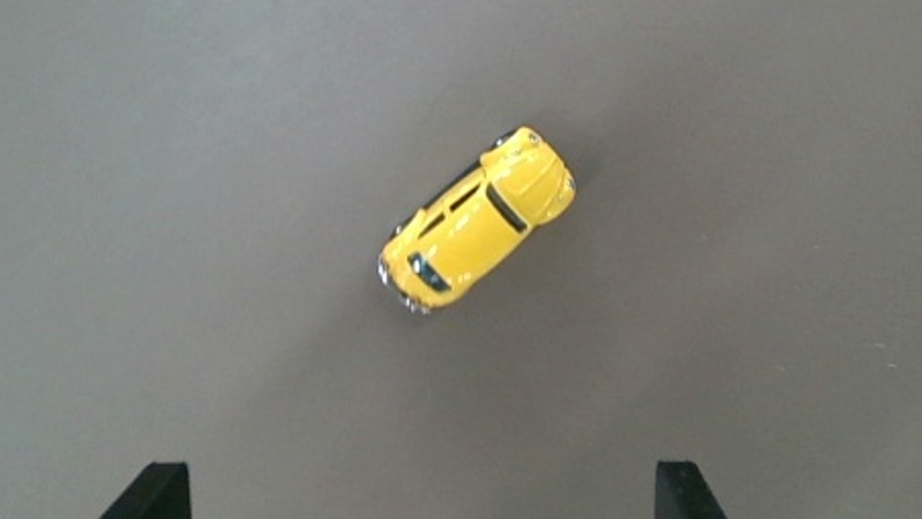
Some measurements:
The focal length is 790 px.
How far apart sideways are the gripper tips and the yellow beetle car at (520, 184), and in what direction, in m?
Taken left-right from the claw, the yellow beetle car at (520, 184) is located 0.033 m to the right.

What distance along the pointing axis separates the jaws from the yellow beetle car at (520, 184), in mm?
Along the tool axis, the yellow beetle car at (520, 184) sits beyond the tool tip by 234 mm.

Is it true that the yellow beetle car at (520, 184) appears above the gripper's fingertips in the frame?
Yes.

